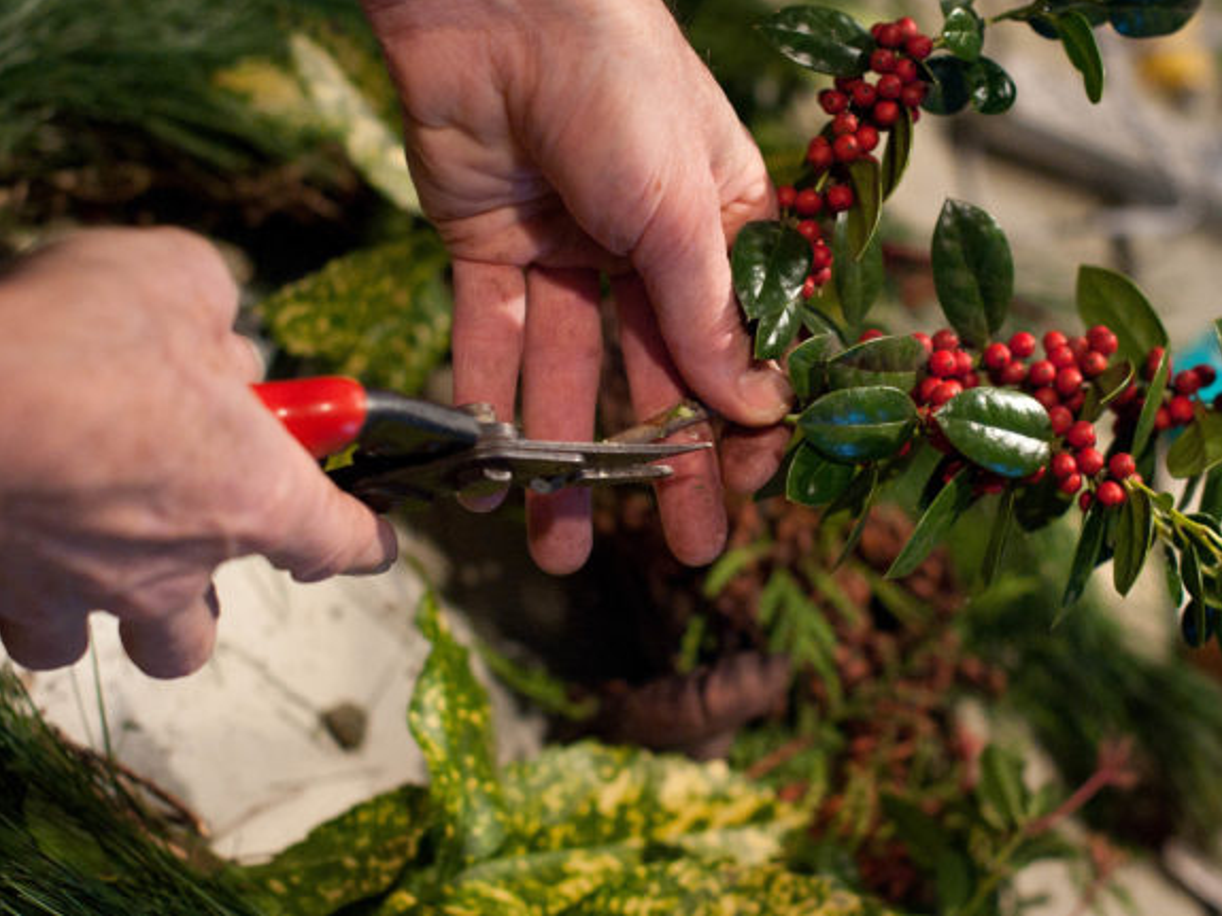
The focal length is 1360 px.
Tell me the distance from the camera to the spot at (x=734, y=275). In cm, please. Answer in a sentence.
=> I'd say 37.3 centimeters.
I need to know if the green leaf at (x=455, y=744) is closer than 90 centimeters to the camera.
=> yes
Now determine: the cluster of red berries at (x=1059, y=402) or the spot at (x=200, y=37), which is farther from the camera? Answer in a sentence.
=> The spot at (x=200, y=37) is more distant.
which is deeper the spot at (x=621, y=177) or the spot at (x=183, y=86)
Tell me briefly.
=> The spot at (x=183, y=86).
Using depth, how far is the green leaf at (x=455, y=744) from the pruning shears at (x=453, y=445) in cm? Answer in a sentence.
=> That's roughly 12.0 centimeters.
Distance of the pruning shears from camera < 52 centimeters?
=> yes
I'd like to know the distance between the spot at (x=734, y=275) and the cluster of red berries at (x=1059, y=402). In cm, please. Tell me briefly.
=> Best guess: 9.6 centimeters.
